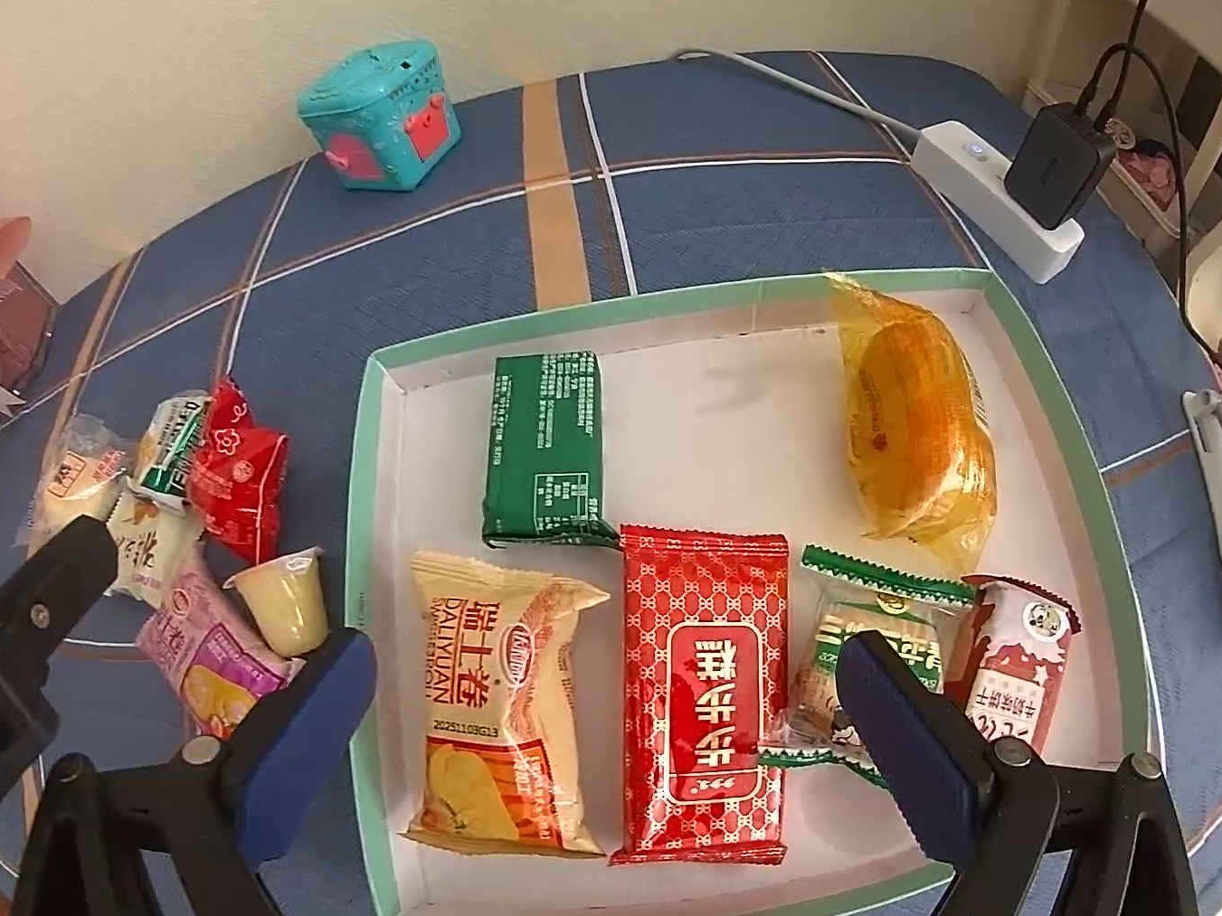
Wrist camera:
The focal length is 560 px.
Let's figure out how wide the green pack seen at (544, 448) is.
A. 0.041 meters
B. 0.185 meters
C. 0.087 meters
A
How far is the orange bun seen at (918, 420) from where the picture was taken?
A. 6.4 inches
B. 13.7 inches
A
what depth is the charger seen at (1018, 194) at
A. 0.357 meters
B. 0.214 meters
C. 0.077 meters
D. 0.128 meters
B
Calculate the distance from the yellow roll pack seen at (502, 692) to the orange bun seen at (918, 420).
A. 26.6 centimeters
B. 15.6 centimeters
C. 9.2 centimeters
B
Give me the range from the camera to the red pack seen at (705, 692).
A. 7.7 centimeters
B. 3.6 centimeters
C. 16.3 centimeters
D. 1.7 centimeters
C
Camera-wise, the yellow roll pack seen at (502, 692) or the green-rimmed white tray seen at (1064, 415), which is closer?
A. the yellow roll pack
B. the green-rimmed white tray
A
